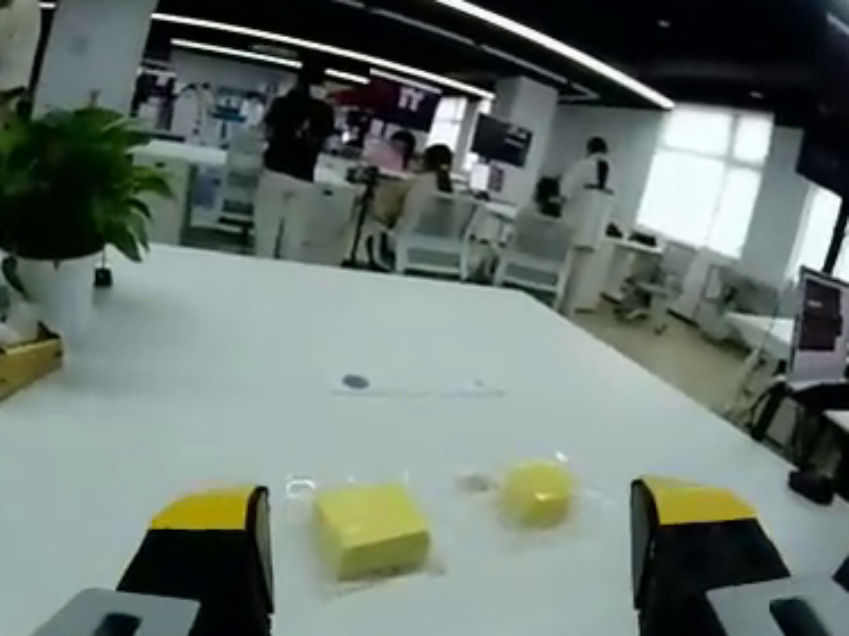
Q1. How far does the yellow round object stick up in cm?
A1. It's 4.0 centimetres tall.

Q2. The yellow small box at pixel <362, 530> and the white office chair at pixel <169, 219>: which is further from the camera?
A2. That would be the white office chair.

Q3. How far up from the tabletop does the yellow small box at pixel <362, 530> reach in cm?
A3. I'd say 4.3 centimetres.

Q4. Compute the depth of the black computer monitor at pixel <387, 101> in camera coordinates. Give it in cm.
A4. 352.3 centimetres, roughly.

